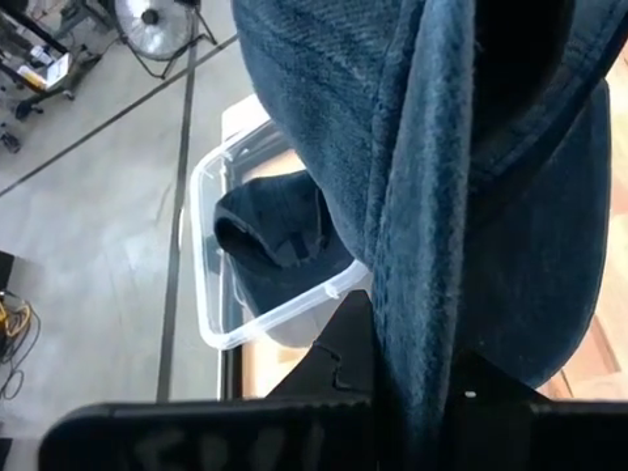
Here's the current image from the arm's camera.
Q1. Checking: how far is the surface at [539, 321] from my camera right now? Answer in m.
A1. 0.163 m

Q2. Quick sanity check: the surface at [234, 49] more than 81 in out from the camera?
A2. yep

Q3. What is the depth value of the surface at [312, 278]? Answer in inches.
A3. 19.7 in

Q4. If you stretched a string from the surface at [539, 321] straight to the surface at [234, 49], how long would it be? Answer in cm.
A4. 296.7 cm

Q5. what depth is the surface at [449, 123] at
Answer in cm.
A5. 6.2 cm

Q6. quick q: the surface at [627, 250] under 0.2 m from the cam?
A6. nope

